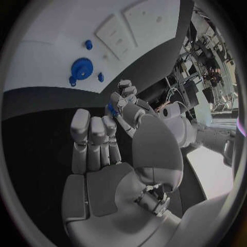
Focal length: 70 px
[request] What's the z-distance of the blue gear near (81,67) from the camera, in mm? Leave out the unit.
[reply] 138
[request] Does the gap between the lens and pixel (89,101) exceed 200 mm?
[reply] yes
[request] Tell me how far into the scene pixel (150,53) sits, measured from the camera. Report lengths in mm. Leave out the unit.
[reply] 211
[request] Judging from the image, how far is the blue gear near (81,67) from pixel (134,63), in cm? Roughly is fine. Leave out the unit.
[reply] 20
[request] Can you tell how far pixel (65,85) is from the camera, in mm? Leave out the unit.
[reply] 168
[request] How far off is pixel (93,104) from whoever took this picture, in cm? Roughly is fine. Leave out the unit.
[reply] 43
